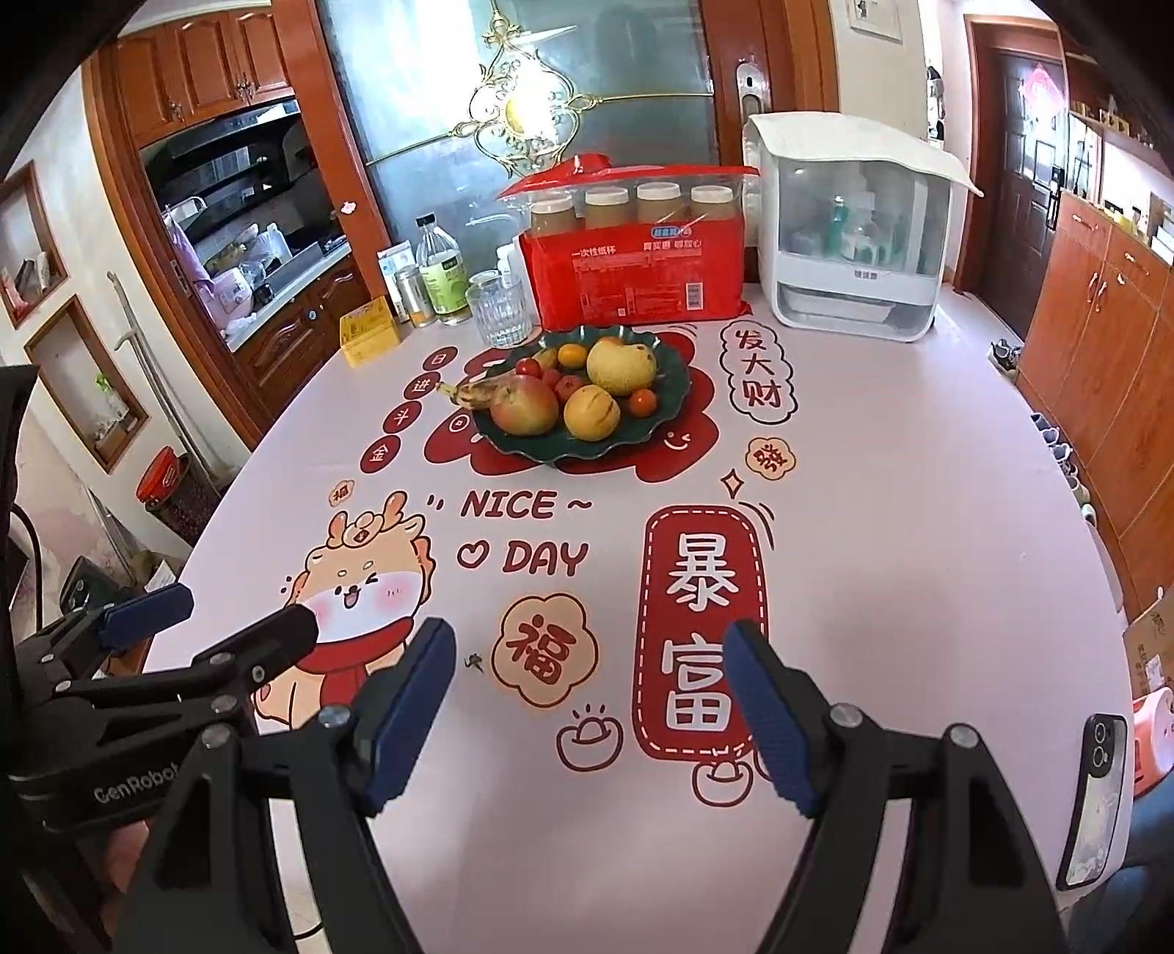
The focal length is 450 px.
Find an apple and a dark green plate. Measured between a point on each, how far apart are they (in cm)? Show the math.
Apple: at (523, 405), depth ≈ 41.7 cm
Dark green plate: at (670, 385), depth ≈ 45.8 cm
Difference in the image plane ≈ 15.2 cm
Depth difference = 45.8 - 41.7 = 4.1 cm
Straight-line distance = √(difference in the image plane² + depth difference²) = √(15.2² + 4.1²) = 15.7 cm
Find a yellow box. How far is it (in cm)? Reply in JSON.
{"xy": [368, 329], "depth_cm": 65.5}
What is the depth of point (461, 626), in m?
0.339
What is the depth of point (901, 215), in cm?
36.2
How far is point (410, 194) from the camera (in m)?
0.614
